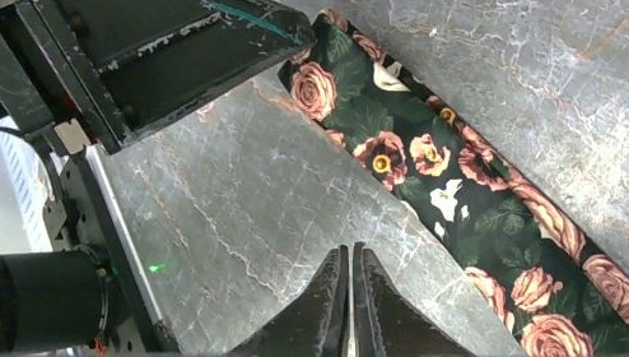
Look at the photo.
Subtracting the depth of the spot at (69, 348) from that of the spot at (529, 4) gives -162 mm.
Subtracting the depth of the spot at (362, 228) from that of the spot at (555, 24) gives -54 mm.
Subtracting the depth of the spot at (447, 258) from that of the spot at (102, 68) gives -30 mm.
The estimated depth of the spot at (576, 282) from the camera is 165 mm.
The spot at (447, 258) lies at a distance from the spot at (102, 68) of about 137 mm.
